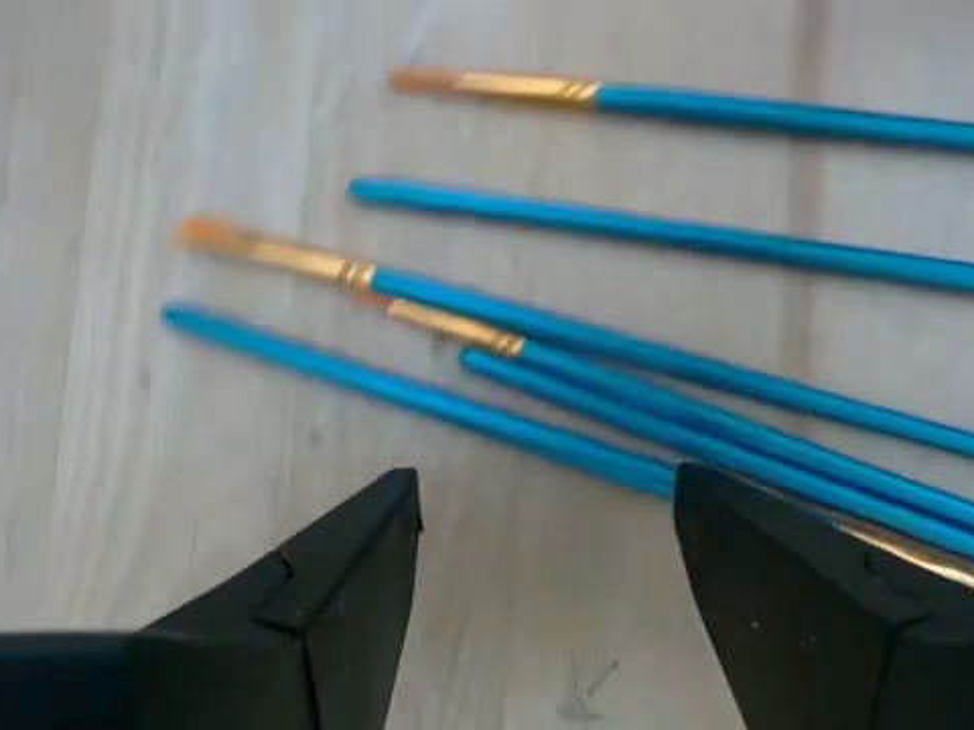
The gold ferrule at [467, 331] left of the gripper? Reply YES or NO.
YES
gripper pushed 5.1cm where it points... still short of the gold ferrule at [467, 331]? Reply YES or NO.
NO
